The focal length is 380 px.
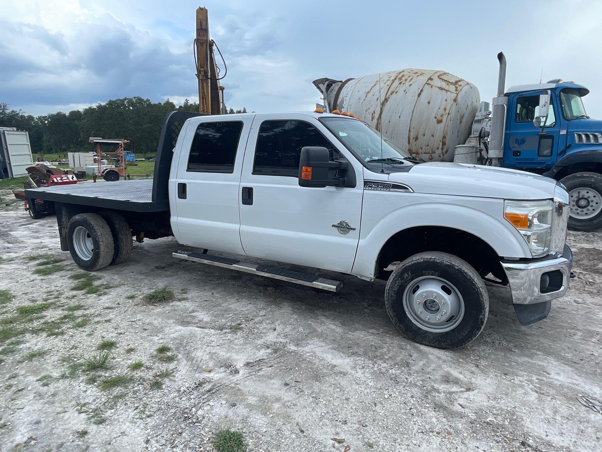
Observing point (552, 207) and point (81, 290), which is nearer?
point (552, 207)

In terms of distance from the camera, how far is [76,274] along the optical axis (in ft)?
17.6

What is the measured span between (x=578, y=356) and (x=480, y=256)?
1115 millimetres

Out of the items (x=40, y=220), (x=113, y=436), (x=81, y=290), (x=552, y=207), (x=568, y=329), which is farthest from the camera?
(x=40, y=220)

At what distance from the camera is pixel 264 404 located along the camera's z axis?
104 inches

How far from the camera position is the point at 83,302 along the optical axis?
438 centimetres

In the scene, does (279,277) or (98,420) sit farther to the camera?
(279,277)

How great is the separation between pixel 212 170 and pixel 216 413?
2655mm

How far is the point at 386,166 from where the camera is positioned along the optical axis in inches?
139

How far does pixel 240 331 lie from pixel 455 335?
193 cm

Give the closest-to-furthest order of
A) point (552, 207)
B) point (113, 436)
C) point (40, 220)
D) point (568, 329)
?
1. point (113, 436)
2. point (552, 207)
3. point (568, 329)
4. point (40, 220)

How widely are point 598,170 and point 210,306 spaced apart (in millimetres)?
8207

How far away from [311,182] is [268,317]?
1.55 meters

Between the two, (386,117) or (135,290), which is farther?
(386,117)

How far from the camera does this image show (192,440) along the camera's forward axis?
2.33m

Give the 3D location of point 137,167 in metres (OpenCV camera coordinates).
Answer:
(-14.20, -5.08, 33.31)

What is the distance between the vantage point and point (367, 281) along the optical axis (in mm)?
5156

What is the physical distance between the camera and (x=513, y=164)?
8305mm

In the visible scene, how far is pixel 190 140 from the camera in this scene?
461 centimetres

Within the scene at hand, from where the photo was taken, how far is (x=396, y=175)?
330 cm

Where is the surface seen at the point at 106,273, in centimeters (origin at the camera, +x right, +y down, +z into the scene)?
(-274, 67, 542)

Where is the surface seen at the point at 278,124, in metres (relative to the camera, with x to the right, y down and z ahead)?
(-0.23, -1.06, 4.02)

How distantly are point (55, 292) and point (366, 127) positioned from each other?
13.9 feet
